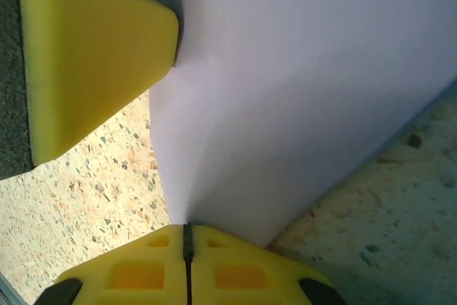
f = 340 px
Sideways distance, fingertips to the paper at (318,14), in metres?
Right: 0.022 m
